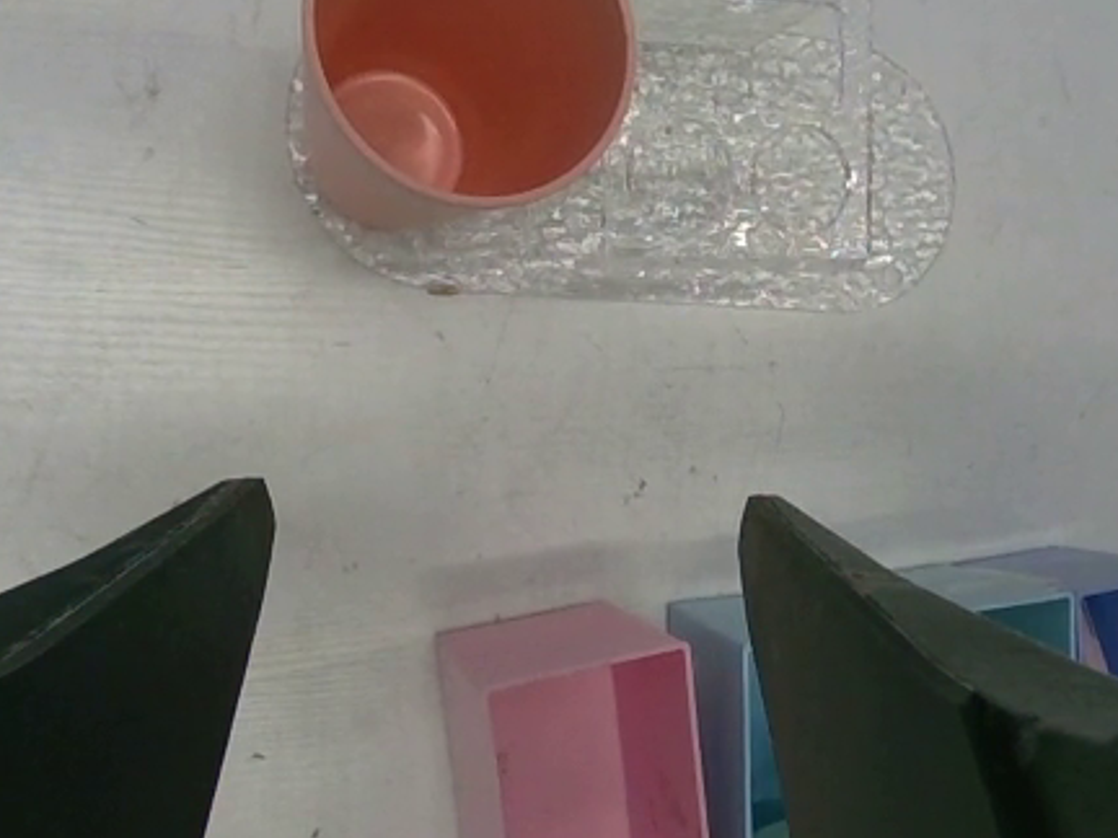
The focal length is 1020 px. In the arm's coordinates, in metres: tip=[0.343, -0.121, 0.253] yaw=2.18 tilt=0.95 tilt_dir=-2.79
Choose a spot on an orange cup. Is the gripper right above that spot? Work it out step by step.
Orange cup: at (469, 14)
Where the gripper would land: (309, 452)
Error right in the picture ≈ 0.040 m
Error up in the picture ≈ 0.141 m
Picture right, in the arm's axes = (cos(yaw), sin(yaw)) = (cos(2.18), sin(2.18)) = (-0.572, 0.820)
Picture up, in the arm's axes = (-sin(yaw), cos(yaw)) = (-0.820, -0.572)
Move = error right * picture right + error up * picture up = 0.040 * (-0.572, 0.820) + 0.141 * (-0.820, -0.572) = (-0.138, -0.048) m
New position = tip + move = (0.343, -0.121) + (-0.138, -0.048) = (0.205, -0.169) m
Length of the move = sqrt((-0.138)^2 + (-0.048)^2) = 0.146 m
Lined up (within 0.02 m)? 0.146 >= 0.02, so no
